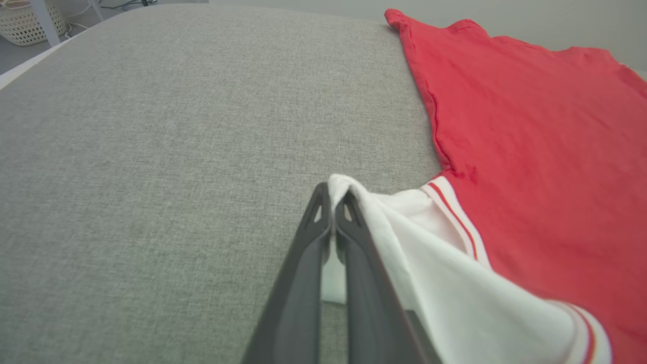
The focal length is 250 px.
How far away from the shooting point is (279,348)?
0.163 ft

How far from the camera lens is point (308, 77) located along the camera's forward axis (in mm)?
211

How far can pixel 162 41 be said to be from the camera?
239mm

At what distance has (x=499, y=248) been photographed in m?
0.128

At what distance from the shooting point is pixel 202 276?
0.378ft

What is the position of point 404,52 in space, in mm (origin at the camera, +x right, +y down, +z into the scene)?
(86, -126, 256)

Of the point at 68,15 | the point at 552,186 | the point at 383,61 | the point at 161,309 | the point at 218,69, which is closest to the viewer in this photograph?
the point at 161,309

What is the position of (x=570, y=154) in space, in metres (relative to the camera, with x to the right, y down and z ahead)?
(0.186, -0.013, 0.177)

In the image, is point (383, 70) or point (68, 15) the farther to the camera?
point (68, 15)

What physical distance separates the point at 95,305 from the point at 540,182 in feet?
0.848

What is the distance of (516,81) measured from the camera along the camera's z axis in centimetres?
23.7

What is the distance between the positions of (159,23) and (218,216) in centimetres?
27.2

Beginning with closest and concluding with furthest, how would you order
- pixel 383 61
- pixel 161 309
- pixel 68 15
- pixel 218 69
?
pixel 161 309, pixel 218 69, pixel 383 61, pixel 68 15

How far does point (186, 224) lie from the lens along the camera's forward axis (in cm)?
12.8

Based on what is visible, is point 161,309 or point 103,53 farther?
point 103,53

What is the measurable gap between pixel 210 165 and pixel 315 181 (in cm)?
6.5

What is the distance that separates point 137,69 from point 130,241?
163 mm

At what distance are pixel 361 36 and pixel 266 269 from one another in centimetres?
26.4

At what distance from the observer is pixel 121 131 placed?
0.161 meters

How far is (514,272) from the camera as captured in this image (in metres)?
0.122

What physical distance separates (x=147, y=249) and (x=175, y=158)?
0.186ft

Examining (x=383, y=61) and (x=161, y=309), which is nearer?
(x=161, y=309)

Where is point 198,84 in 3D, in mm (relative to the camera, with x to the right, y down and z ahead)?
(-100, -71, 196)
